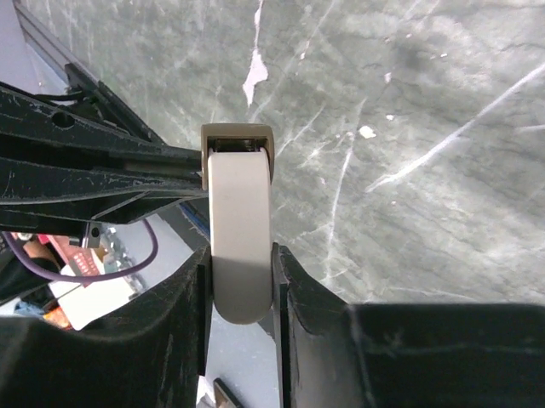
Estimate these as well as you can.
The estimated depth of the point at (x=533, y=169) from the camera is 135 mm.
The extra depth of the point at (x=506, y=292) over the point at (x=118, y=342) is 120 mm.
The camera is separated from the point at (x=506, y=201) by 148 mm.
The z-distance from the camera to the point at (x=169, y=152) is 184 mm.
